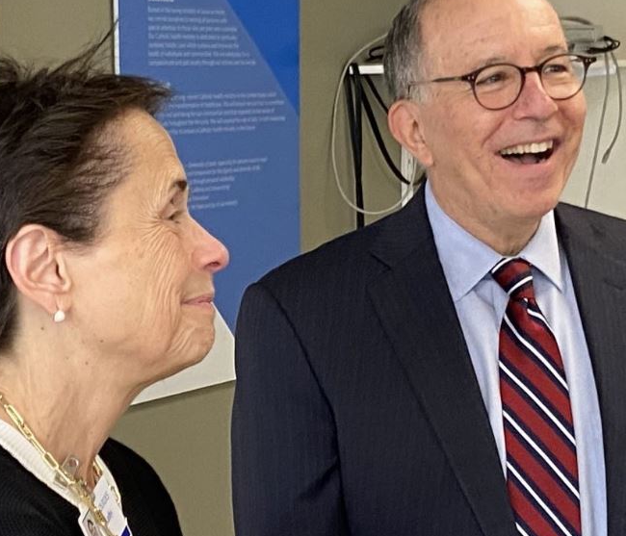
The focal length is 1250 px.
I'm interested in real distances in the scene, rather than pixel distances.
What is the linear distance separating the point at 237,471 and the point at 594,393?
0.51 meters

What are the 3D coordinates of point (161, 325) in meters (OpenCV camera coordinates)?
(-0.16, 0.06, 1.31)

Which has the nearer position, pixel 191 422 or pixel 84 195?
pixel 84 195

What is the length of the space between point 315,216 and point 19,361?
1.88 m

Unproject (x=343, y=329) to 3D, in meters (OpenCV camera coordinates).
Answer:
(0.04, 0.09, 1.73)

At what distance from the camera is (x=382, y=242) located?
1.80 meters

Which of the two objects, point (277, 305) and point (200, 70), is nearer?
point (277, 305)

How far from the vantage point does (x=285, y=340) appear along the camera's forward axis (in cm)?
172

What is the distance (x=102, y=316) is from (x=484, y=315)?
0.66 meters

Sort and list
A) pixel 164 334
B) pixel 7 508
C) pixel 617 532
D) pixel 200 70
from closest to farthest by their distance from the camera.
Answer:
pixel 7 508 < pixel 164 334 < pixel 617 532 < pixel 200 70

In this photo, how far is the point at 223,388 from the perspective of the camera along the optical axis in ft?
9.51

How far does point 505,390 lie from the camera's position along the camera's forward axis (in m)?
1.70

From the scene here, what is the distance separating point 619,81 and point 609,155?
0.71ft

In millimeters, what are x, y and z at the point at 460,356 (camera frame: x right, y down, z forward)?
(201, 121, 1695)

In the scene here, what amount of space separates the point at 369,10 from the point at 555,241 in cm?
156

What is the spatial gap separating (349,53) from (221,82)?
0.51 meters

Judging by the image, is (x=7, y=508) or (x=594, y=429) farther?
(x=594, y=429)

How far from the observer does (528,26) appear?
5.69ft

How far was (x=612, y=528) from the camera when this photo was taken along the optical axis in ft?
5.40

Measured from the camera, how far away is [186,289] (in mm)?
1346

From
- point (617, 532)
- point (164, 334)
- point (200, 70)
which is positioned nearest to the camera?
point (164, 334)

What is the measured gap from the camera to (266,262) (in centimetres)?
295

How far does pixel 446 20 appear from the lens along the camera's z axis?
1.77m
